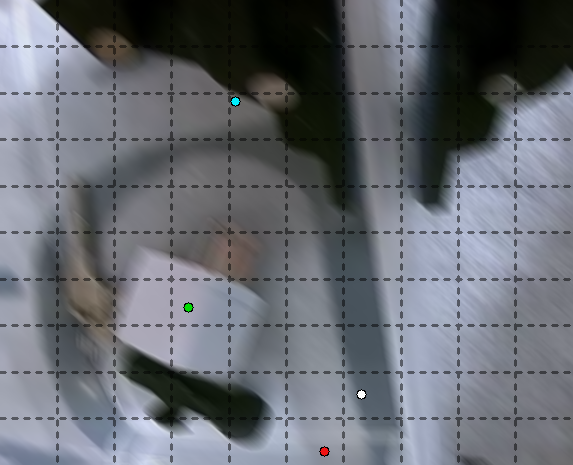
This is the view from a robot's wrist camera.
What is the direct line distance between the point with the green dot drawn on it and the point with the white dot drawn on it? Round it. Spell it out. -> Three inches
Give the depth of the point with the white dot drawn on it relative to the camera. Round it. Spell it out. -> Seven inches
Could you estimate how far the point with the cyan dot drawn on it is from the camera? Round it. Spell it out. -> Six inches
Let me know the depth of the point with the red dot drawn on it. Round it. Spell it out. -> Eight inches
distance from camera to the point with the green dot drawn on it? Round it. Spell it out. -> Six inches
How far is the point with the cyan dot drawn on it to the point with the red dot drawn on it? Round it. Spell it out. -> Five inches
